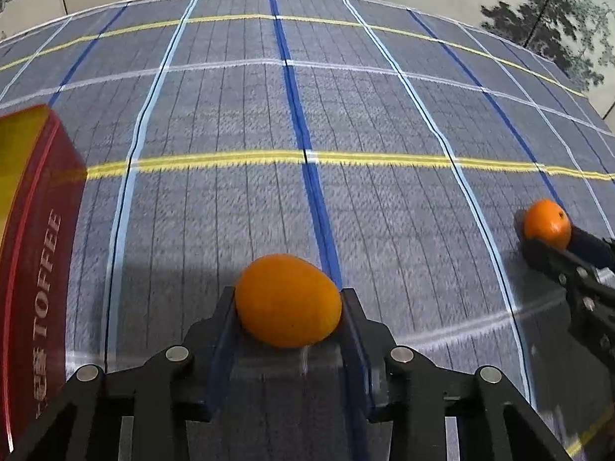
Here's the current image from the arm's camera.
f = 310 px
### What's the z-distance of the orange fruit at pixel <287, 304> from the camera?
Somewhere near 0.095 m.

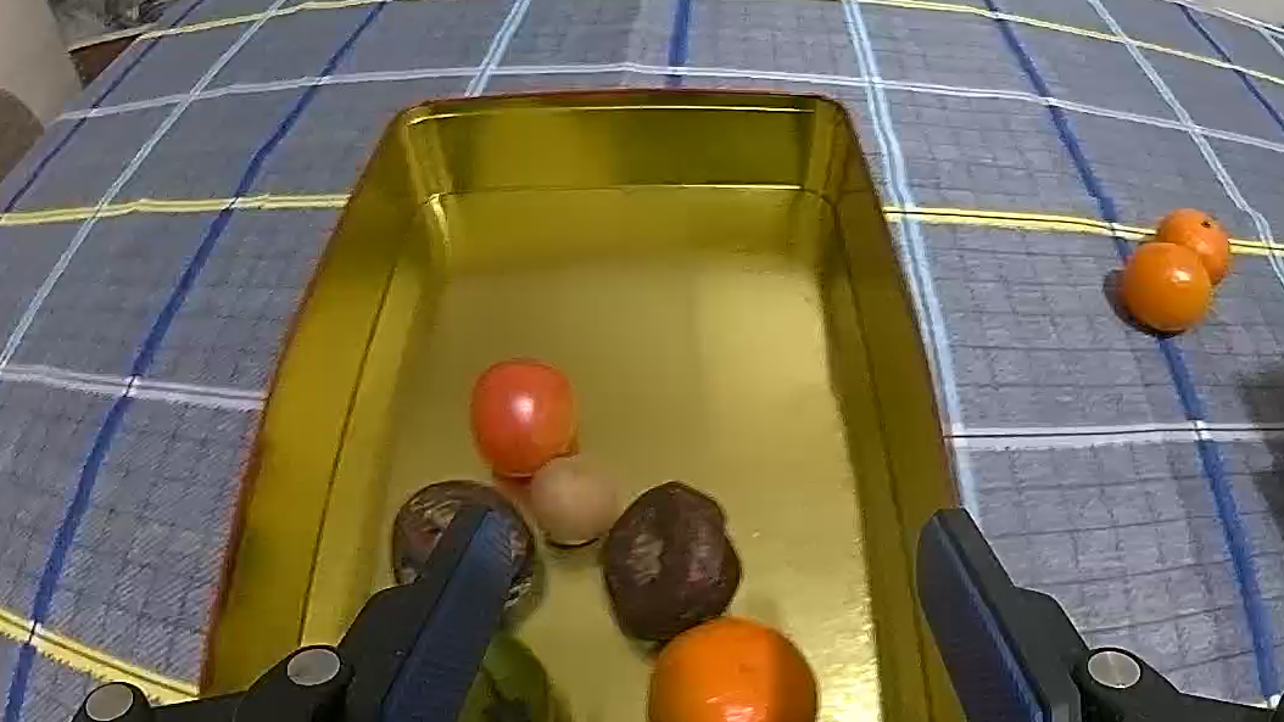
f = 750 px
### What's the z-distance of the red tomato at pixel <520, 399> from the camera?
Somewhere near 0.204 m.

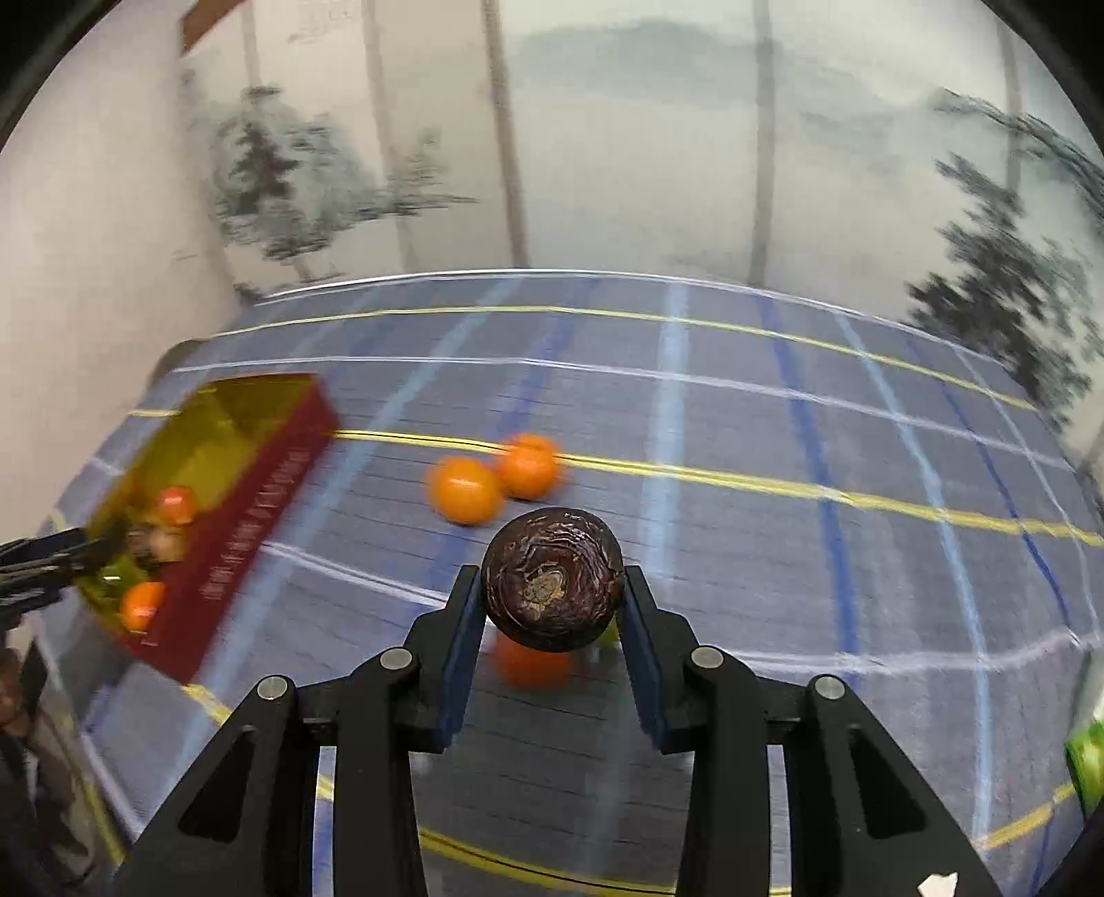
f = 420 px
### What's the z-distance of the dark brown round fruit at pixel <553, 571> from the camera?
Somewhere near 0.102 m.

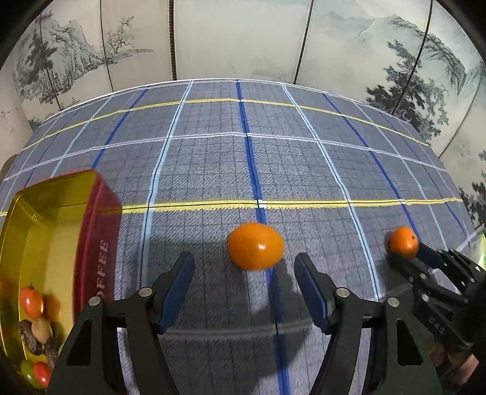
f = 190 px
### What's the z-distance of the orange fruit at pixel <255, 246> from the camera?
Somewhere near 0.121 m.

